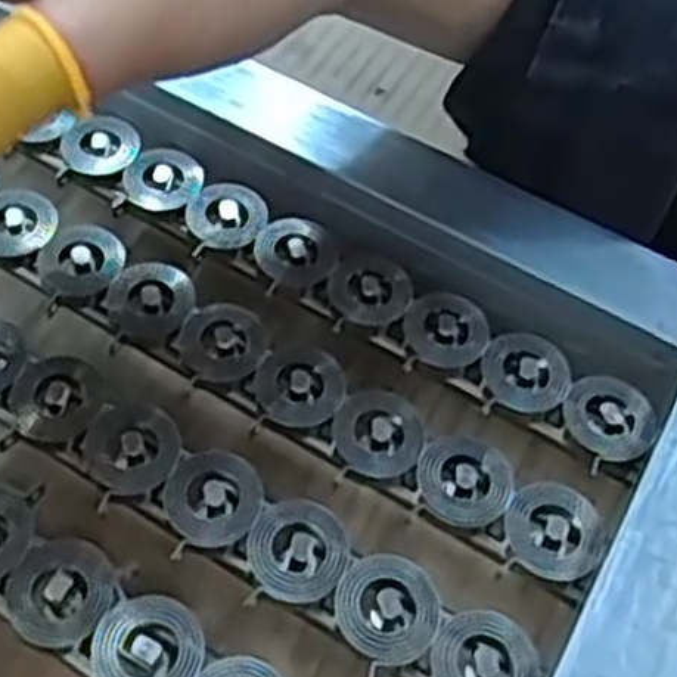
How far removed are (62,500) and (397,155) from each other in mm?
123

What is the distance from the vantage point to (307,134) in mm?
297

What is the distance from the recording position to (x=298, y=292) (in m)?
0.285

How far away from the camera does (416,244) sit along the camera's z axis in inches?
11.50

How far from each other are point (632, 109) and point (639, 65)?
1.1 centimetres

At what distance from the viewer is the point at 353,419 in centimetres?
26.4

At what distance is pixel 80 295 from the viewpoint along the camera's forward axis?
27.7 centimetres

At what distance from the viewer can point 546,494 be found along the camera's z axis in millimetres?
257

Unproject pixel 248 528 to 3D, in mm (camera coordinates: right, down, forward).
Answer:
(-20, 40, 247)

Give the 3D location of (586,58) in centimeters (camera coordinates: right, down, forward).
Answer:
(5.9, -6.7, 25.6)

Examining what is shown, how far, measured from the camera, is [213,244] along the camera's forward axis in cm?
28.7

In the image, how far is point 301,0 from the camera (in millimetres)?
214

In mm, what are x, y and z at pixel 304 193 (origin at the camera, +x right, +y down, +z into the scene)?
(-9, -40, 300)

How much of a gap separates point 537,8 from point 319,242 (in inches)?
3.36

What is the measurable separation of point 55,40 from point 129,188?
11.4 cm

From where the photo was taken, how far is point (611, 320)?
10.84 inches

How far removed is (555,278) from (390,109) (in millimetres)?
109
